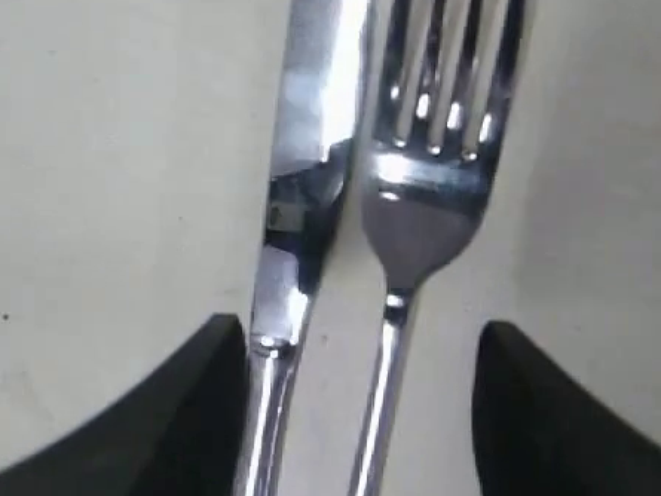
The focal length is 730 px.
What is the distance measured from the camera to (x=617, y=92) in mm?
129

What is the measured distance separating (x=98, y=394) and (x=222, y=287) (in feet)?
0.145

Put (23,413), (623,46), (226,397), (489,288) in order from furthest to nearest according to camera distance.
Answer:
(23,413) > (489,288) > (623,46) > (226,397)

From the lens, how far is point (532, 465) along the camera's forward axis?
0.081m

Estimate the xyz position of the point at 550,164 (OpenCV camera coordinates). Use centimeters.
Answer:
(4.1, -1.6, 13.6)

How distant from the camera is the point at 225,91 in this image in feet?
0.478

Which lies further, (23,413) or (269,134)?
(23,413)

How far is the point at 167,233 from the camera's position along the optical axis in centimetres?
16.0

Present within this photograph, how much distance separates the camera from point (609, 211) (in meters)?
0.137

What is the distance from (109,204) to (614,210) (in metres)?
0.104

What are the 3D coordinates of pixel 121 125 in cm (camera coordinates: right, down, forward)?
(-4.4, -2.6, 15.4)

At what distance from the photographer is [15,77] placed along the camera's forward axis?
0.155 metres

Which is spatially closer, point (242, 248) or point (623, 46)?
point (623, 46)

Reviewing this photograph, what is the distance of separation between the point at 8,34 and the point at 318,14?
67 mm

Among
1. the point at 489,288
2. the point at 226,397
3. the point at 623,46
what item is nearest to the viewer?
the point at 226,397

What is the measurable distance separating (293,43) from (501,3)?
0.040 meters

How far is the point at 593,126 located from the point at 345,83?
0.153 ft

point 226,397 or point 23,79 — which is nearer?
point 226,397

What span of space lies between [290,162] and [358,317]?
1.42 inches

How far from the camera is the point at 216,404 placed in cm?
9.1

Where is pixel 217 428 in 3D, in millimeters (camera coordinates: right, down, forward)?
(-13, 21, 89)

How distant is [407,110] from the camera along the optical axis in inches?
5.46

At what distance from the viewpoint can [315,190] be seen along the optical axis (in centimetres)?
14.9
